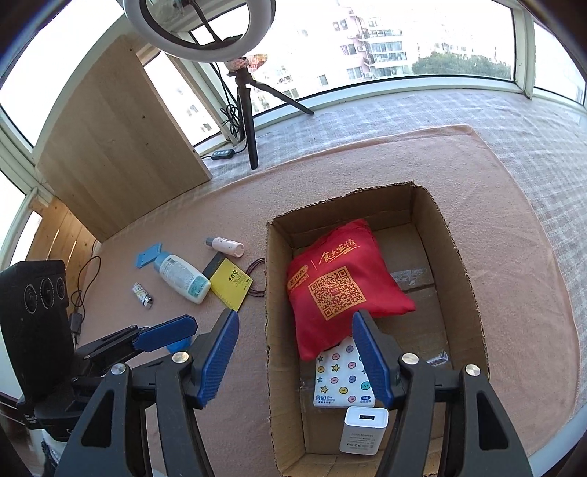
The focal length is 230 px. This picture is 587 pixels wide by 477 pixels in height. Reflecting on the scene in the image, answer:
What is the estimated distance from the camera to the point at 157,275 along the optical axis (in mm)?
373

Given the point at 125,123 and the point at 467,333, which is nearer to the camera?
the point at 467,333

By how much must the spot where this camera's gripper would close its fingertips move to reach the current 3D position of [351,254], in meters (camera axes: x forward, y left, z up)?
(0.061, -0.047, 0.037)

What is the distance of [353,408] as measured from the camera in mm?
151

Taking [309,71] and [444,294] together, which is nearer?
[444,294]

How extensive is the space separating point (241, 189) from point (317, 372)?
32.3 cm

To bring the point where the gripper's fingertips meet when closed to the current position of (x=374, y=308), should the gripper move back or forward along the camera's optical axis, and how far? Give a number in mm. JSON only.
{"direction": "forward", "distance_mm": 33}

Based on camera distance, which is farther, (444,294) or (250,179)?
(250,179)

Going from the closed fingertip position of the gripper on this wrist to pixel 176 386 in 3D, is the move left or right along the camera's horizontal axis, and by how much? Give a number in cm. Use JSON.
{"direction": "left", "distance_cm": 4.0}

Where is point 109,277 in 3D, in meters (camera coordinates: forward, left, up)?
(0.466, 0.510, -0.061)

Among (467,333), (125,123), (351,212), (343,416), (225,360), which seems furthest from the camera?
(125,123)

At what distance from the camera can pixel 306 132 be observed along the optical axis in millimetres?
411

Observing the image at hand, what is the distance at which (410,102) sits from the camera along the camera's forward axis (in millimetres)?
360

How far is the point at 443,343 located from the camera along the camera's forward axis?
0.173m

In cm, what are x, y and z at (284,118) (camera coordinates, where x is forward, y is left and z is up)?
(46.1, 2.5, 32.0)

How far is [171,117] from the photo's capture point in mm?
333

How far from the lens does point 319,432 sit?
6.91 inches

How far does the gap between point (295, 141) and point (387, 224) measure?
0.886ft

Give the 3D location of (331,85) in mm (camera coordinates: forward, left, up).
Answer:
(420, -86, 399)

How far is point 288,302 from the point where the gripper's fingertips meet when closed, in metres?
0.102

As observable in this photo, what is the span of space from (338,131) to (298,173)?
130 mm

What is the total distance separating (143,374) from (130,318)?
1.329ft

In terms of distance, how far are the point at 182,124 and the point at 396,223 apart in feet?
1.815

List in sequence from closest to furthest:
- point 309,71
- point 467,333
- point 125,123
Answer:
point 467,333 → point 125,123 → point 309,71

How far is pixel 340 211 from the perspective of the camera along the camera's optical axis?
0.231 meters

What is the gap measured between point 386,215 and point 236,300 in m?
0.210

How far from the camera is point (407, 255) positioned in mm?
225
